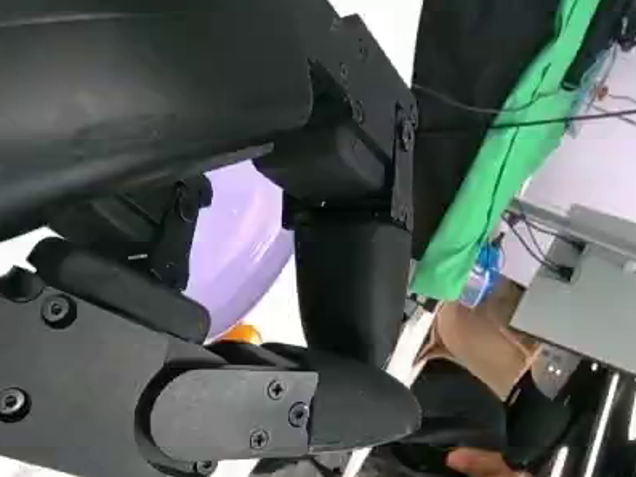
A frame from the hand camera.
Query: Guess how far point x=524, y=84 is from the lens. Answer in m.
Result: 0.8
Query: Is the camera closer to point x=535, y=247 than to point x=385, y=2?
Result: no
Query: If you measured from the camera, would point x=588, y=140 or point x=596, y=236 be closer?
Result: point x=596, y=236
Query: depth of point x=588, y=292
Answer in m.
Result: 1.4
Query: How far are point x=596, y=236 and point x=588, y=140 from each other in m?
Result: 0.8
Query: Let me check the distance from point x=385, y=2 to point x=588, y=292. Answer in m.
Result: 1.1
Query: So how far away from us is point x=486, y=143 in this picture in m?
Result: 0.9
